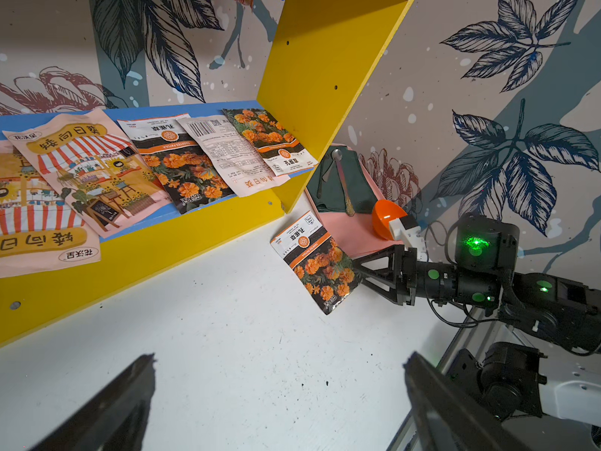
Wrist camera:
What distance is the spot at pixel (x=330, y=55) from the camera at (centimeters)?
39.8 centimeters
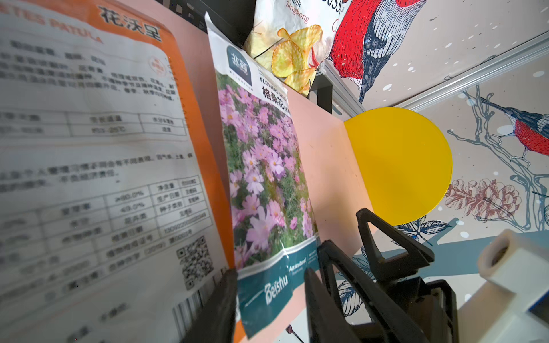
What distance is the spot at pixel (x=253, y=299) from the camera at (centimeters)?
9.7 centimeters
